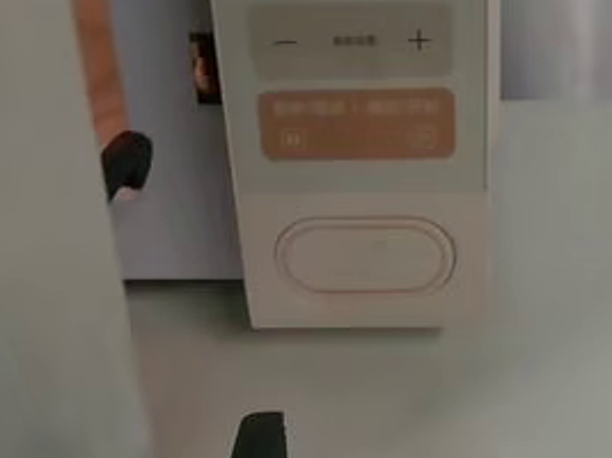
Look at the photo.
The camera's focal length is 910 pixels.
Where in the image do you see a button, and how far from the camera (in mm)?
(365, 257), 293 mm
